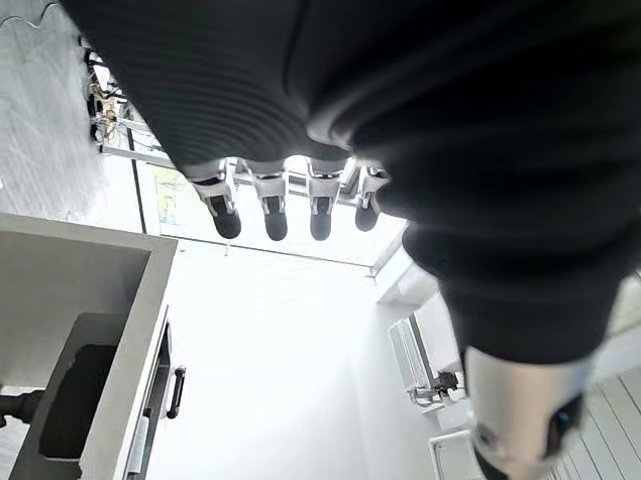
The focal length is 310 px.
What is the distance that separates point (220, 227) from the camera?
181mm

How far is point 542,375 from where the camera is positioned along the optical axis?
71mm

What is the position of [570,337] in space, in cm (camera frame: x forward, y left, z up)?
(6.4, -5.3, -2.1)

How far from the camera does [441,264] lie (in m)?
0.069

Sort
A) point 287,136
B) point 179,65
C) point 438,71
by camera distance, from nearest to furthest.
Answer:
point 438,71
point 179,65
point 287,136

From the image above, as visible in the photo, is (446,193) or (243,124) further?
(243,124)

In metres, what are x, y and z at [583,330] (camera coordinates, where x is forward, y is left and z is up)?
(0.063, -0.054, -0.019)

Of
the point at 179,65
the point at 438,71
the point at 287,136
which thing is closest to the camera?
the point at 438,71

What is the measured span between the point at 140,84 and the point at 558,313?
0.104 m

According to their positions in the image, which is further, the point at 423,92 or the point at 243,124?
the point at 243,124

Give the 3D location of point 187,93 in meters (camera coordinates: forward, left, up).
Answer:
(0.078, 0.032, 0.035)

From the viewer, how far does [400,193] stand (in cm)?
6.9

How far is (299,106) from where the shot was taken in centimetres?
8.0

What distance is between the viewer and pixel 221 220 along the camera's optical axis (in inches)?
6.94

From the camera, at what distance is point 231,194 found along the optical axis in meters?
0.158

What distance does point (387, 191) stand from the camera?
7.3cm

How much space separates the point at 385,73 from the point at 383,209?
0.119 feet

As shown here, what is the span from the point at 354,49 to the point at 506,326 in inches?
2.50

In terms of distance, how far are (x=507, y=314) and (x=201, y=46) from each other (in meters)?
0.084

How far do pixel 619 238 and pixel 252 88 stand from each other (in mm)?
79

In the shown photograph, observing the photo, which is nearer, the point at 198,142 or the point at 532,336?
the point at 532,336

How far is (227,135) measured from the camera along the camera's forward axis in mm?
93

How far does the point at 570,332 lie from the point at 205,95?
97 mm
